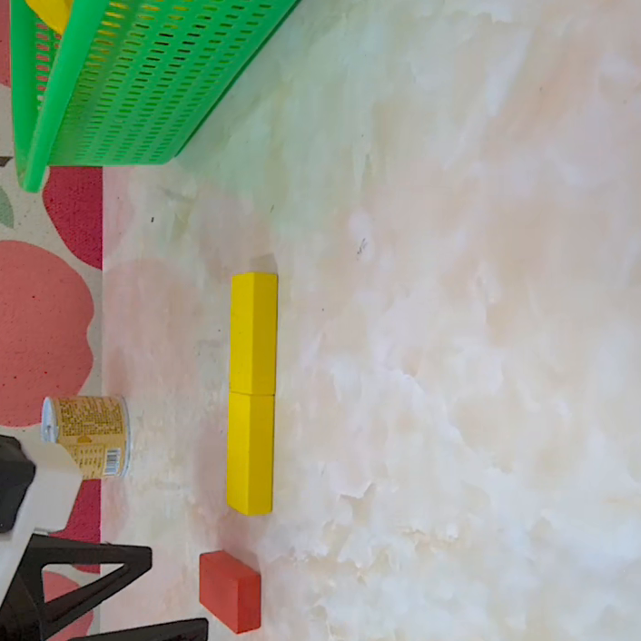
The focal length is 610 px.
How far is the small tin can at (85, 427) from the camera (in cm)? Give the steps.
Physical span ≈ 7.2 cm
Edges: (85, 396), (85, 478)
Apparent span = 478 − 396 = 82 px
Distance from the camera = focal length × physical span / apparent span = 610 × 7.2 / 82 = 53.6 cm
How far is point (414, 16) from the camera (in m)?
0.23
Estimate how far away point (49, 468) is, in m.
0.27
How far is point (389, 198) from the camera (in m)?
0.25
